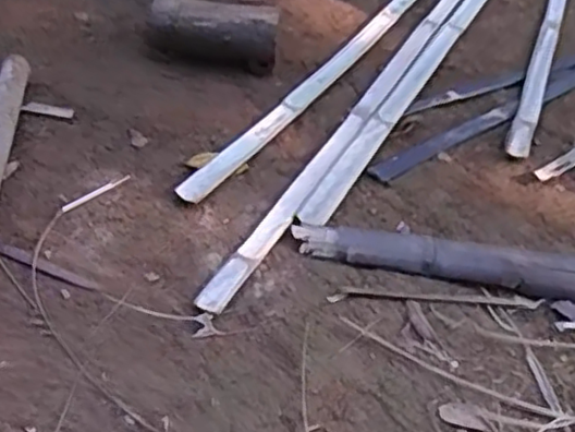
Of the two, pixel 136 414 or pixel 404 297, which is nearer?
pixel 136 414

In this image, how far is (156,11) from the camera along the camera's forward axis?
66.09 inches

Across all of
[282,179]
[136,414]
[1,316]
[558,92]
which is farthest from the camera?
[558,92]

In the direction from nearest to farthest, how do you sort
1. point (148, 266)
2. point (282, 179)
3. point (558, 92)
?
1. point (148, 266)
2. point (282, 179)
3. point (558, 92)

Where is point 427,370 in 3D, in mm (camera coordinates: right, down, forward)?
(208, 232, 1109)

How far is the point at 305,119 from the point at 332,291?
1.711 ft

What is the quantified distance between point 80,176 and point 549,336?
85.8 cm

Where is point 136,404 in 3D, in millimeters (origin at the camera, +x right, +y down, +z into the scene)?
(-205, 255, 965)

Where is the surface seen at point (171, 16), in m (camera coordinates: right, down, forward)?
(-0.260, -0.434, 1.676)

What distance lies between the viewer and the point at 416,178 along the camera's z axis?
59.36 inches

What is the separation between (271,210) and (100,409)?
0.520 meters

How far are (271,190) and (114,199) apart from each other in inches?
11.50

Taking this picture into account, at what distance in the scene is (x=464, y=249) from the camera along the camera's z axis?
1.286 meters

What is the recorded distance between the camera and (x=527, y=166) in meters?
1.575

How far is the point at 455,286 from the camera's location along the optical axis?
1.260m

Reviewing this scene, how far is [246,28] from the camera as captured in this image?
5.521 feet

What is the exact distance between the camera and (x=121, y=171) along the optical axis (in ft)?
4.578

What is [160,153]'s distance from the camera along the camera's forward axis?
4.842ft

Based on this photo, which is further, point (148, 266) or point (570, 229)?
point (570, 229)

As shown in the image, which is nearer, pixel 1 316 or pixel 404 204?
pixel 1 316

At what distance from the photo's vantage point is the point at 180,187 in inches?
52.56

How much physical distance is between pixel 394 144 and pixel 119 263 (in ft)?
2.187

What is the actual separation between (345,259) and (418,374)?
25.5 cm
